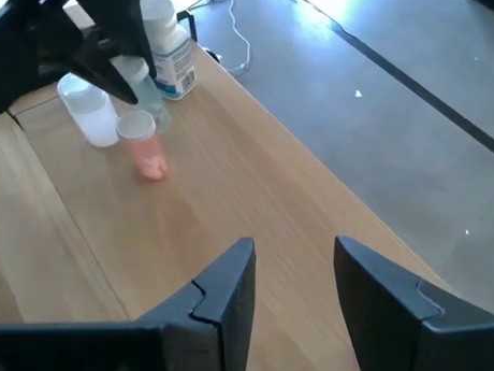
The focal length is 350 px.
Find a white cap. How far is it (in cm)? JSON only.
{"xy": [136, 127], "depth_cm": 24.8}
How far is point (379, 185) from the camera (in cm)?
148.8
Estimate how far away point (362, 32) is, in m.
2.042
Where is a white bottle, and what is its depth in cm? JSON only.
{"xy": [168, 34], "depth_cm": 29.2}
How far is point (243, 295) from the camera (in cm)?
7.6
